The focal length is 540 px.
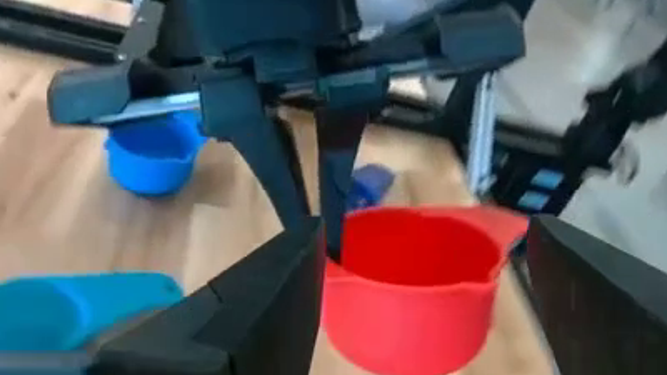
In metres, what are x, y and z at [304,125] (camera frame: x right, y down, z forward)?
(-0.033, -0.074, 0.644)

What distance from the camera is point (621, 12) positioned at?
173.42 inches

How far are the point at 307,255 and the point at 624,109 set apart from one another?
2.591ft

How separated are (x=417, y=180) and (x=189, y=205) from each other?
27.0cm

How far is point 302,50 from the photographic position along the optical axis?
0.675 feet

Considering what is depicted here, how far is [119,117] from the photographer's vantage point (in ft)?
0.707

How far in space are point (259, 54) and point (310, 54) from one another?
1.9 centimetres

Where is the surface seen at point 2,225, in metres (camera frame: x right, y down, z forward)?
(-0.241, 0.027, 0.419)

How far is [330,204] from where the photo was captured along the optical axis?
219 millimetres

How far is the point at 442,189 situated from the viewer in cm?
63.7

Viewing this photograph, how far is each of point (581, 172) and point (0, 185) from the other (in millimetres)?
745

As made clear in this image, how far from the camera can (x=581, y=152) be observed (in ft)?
2.602

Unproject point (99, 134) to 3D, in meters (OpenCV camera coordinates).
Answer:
(-0.221, -0.052, 0.532)

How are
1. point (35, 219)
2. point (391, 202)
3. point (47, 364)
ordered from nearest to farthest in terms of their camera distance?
point (47, 364), point (35, 219), point (391, 202)

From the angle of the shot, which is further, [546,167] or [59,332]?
[546,167]

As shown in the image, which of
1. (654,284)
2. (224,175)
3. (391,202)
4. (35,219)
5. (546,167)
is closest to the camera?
(654,284)

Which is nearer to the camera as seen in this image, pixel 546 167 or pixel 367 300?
pixel 367 300

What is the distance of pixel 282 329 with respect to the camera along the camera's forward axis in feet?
0.254

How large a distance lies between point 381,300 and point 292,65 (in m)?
0.094

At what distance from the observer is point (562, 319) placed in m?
0.089

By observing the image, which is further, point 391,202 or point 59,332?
point 391,202

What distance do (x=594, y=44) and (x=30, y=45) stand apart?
3934 millimetres

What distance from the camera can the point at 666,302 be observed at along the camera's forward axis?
0.067 m
